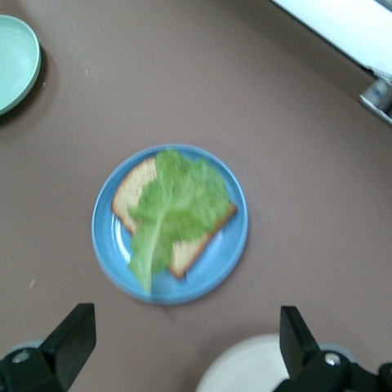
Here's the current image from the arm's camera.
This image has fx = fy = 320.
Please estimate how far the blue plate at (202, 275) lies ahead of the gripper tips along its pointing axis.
0.218 metres
